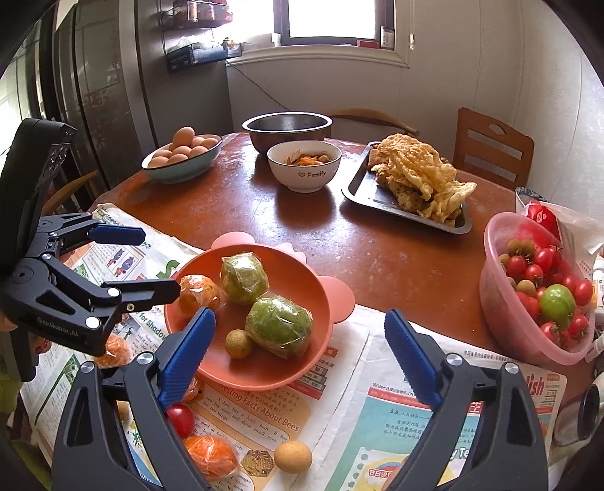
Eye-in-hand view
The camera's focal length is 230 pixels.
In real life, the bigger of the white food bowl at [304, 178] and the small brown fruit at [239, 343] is the white food bowl.
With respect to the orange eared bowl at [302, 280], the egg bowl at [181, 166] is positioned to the left in the frame.
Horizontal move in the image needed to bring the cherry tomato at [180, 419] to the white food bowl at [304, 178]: right.
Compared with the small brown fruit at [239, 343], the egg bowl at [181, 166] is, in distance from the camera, farther.
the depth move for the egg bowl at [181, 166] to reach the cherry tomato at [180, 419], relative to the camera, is closer
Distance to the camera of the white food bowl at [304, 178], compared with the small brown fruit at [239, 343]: farther.
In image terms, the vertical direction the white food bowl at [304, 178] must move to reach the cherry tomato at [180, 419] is down.
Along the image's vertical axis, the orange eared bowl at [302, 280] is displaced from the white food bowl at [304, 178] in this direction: down.
